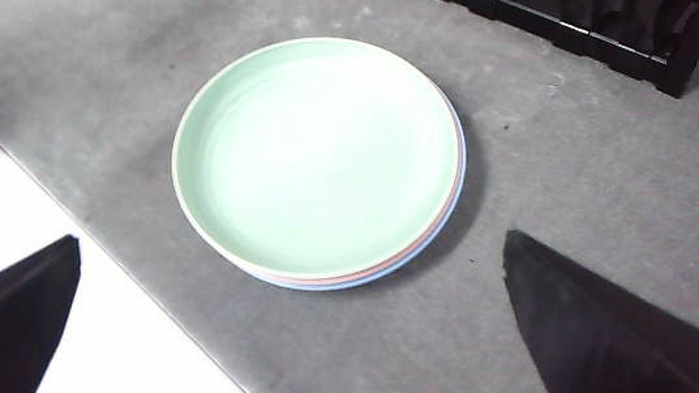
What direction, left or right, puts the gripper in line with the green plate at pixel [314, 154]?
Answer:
right
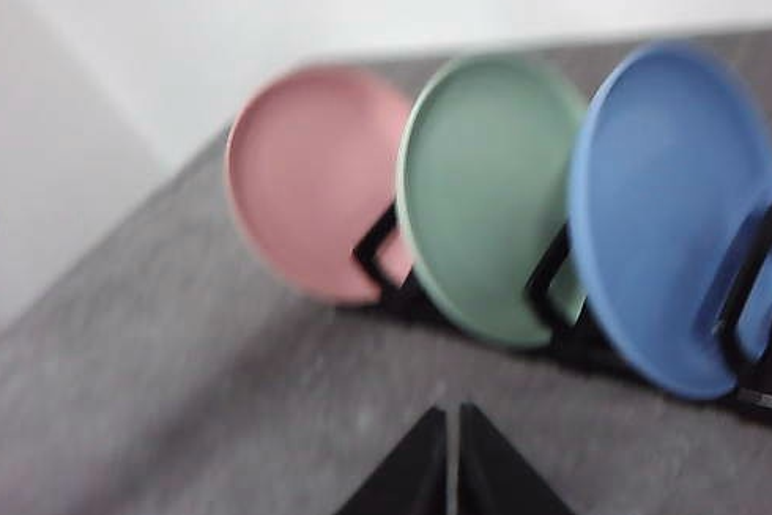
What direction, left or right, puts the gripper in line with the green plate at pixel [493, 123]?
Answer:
right
